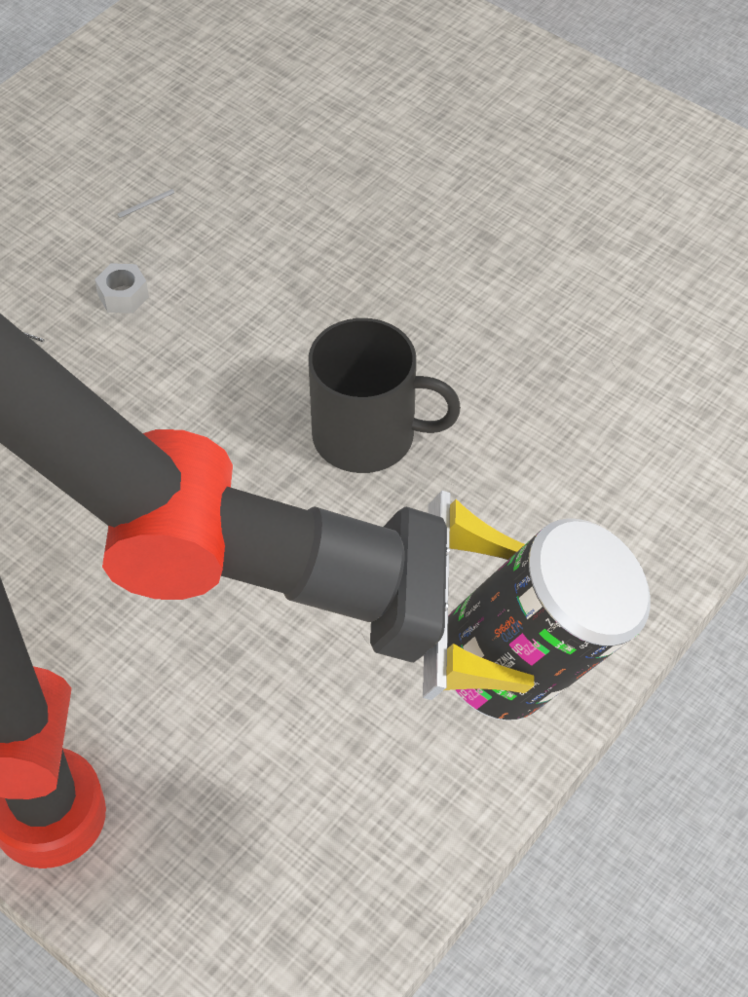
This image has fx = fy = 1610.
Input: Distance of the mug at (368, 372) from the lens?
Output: 1305 mm
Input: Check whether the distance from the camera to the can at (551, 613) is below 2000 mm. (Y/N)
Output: Y
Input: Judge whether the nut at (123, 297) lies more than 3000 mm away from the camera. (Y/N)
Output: N
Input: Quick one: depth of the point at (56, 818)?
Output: 1067 mm
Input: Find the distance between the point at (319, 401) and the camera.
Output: 1234 mm
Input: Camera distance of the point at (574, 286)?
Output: 1401 mm
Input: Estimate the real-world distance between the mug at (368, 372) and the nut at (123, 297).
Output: 228 mm
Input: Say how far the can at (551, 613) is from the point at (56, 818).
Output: 418 mm
